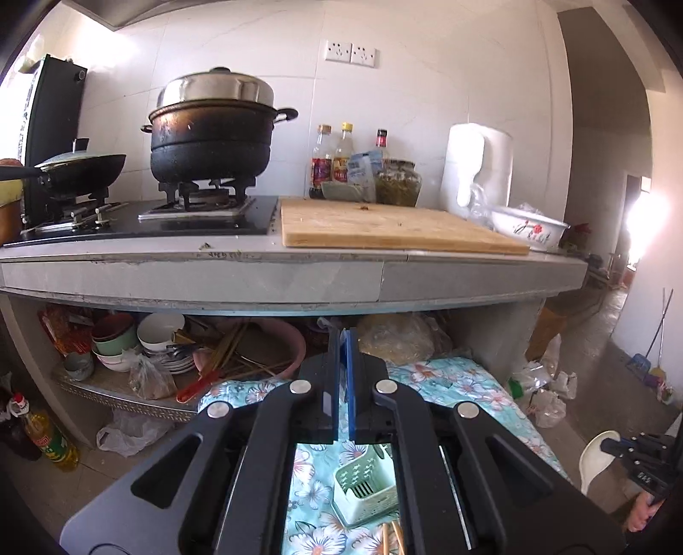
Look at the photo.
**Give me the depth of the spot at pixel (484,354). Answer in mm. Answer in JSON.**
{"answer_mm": 604}

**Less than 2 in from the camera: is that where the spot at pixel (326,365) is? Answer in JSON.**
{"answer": false}

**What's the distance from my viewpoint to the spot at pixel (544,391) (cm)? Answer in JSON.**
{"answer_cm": 79.8}

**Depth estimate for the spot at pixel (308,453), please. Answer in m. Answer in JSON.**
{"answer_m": 0.317}

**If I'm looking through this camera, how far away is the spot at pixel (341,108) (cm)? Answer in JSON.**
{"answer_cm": 73.8}

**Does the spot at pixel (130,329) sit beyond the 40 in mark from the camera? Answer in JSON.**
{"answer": false}

